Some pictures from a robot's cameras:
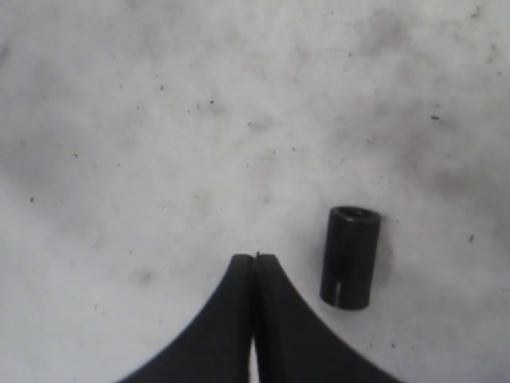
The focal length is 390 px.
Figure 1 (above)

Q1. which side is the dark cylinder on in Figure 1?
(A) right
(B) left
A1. (A)

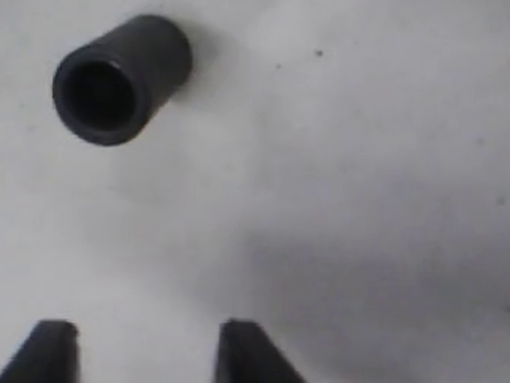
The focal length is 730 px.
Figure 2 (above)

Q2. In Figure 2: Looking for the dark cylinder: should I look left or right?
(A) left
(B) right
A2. (A)

